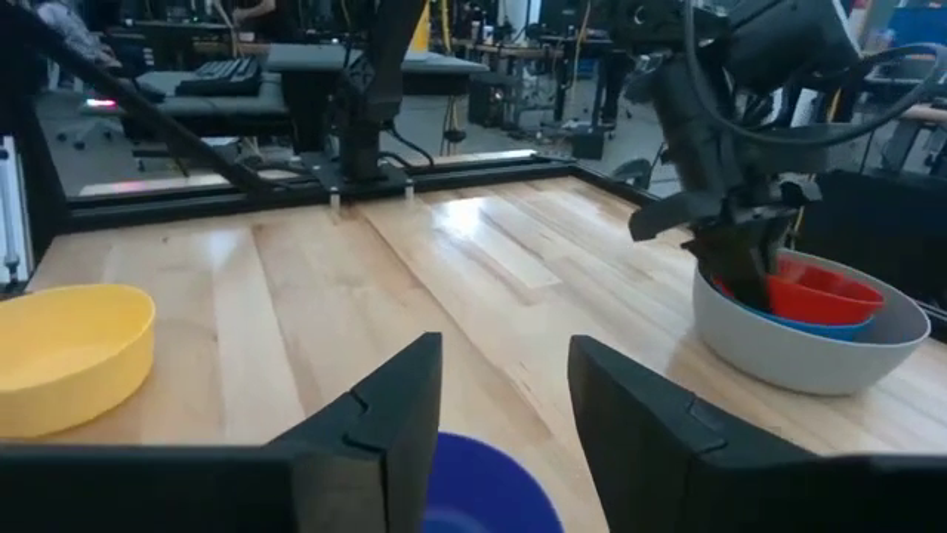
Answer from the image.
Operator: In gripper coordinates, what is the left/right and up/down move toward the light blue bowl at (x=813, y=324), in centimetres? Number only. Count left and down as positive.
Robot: -24.2, 10.5
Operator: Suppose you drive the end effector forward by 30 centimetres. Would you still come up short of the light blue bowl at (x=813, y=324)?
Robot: no
